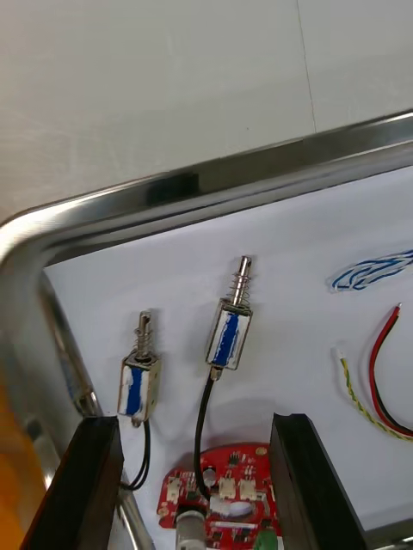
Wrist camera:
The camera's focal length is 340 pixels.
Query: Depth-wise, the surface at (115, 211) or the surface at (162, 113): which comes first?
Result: It's the surface at (115, 211).
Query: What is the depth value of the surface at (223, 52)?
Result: The depth is 148 millimetres.
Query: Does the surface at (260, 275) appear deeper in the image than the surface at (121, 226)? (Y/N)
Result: Y
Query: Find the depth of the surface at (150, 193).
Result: About 127 millimetres from the camera.
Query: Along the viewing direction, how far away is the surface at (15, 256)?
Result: About 132 millimetres.
